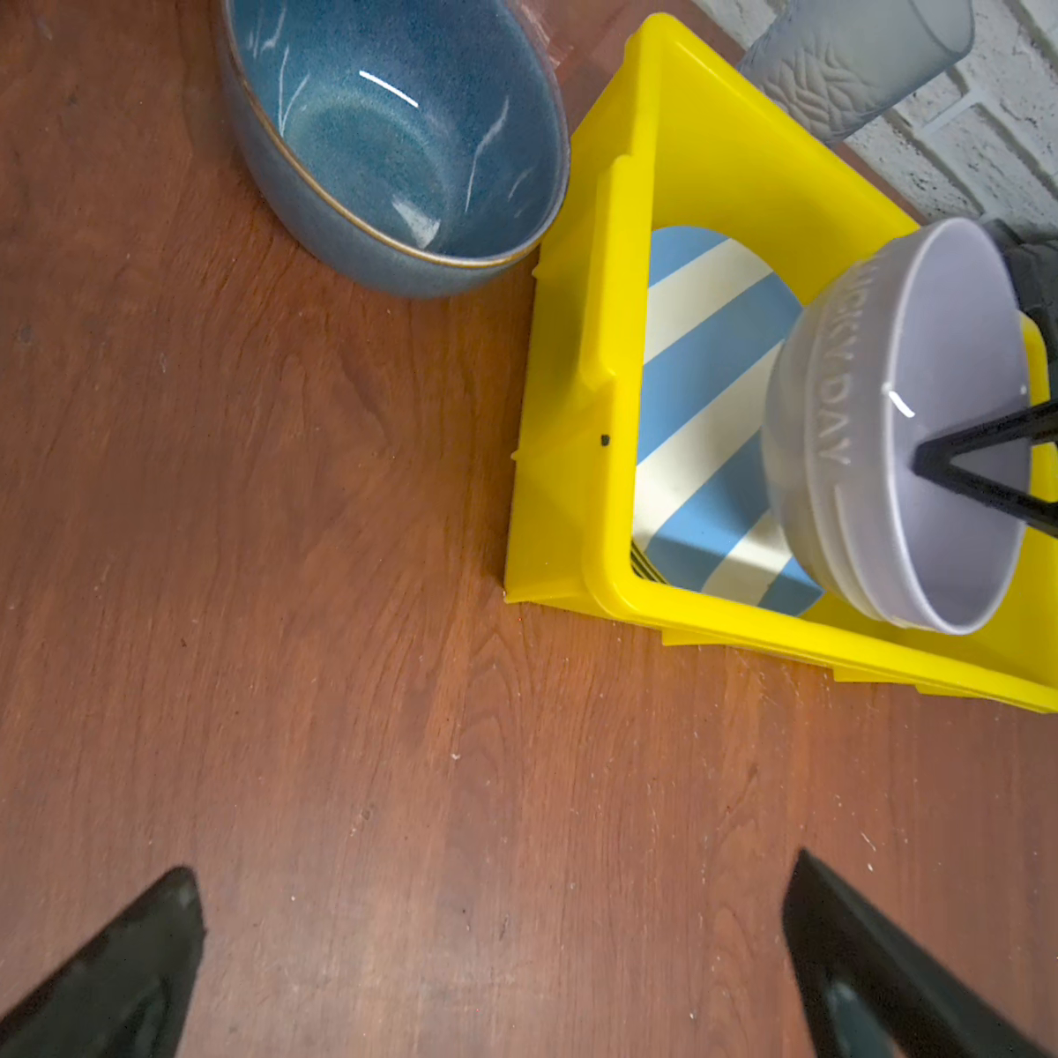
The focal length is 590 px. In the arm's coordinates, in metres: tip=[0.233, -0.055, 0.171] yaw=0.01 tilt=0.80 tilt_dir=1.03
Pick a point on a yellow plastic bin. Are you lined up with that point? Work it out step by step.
Yellow plastic bin: pixel (690, 152)
Spot straight below the gripper: (295, 764)
Error right in the picture ≈ 0.164 m
Error up in the picture ≈ 0.274 m
Picture right, in the arm's axes = (cos(yaw), sin(yaw)) = (cos(0.01), sin(0.01)) = (1.000, 0.010)
Picture up, in the arm's axes = (-sin(yaw), cos(yaw)) = (-0.010, 1.000)
Move = error right × picture right + error up × picture up = 0.164 × (1.000, 0.010) + 0.274 × (-0.010, 1.000) = (0.161, 0.276) m
Goal = tip + move = (0.233, -0.055) + (0.161, 0.276) = (0.394, 0.221) m
Distance to move = √(0.161² + 0.276²) = 0.320 m
Lined up (within 0.02 m)? 0.320 ≥ 0.02, so no
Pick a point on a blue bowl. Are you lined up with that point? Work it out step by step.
Blue bowl: pixel (397, 115)
Spot straight below the gripper: (295, 764)
Error right in the picture ≈ 0.028 m
Error up in the picture ≈ 0.280 m
Picture right, in the arm's axes = (cos(yaw), sin(yaw)) = (cos(0.01), sin(0.01)) = (1.000, 0.010)
Picture up, in the arm's axes = (-sin(yaw), cos(yaw)) = (-0.010, 1.000)
Move = error right × picture right + error up × picture up = 0.028 × (1.000, 0.010) + 0.280 × (-0.010, 1.000) = (0.025, 0.280) m
Goal = tip + move = (0.233, -0.055) + (0.025, 0.280) = (0.258, 0.225) m
Distance to move = √(0.025² + 0.280²) = 0.281 m
Lined up (within 0.02 m)? 0.281 ≥ 0.02, so no
